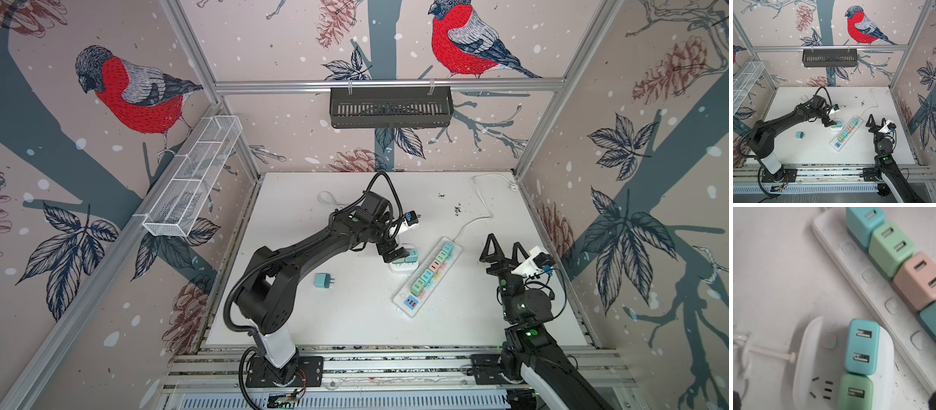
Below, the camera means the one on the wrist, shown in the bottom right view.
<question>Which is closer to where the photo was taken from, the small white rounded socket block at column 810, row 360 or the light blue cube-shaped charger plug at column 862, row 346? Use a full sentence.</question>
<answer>Between the small white rounded socket block at column 810, row 360 and the light blue cube-shaped charger plug at column 862, row 346, the lens is nearest to the light blue cube-shaped charger plug.</answer>
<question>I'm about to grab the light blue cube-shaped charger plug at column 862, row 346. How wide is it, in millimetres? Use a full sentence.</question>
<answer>A grasp on the light blue cube-shaped charger plug at column 862, row 346 requires a jaw opening of about 26 millimetres.</answer>
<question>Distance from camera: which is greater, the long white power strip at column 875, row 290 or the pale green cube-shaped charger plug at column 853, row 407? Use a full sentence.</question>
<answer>Between the long white power strip at column 875, row 290 and the pale green cube-shaped charger plug at column 853, row 407, the one lying at greater depth is the long white power strip.</answer>
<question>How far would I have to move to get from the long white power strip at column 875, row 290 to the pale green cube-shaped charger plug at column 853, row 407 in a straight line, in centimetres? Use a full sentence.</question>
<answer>The straight-line distance between the long white power strip at column 875, row 290 and the pale green cube-shaped charger plug at column 853, row 407 is 11.4 centimetres.</answer>
